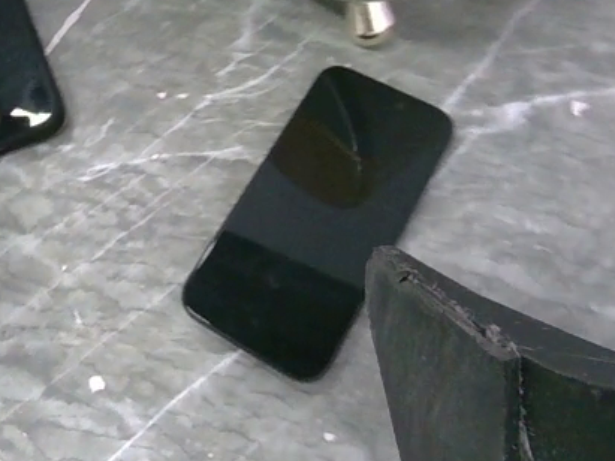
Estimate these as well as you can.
<question>Is the spot at pixel 115,117 less than 0.7 m out from the lens? True or false?</question>
<answer>true</answer>
<question>Compared with the spot at pixel 157,431, is the spot at pixel 499,144 farther from the camera? True or false?</question>
<answer>true</answer>
<question>Tell me the distance from the viewpoint to the spot at pixel 377,207. Give it in meters.</question>
<answer>0.303 m</answer>
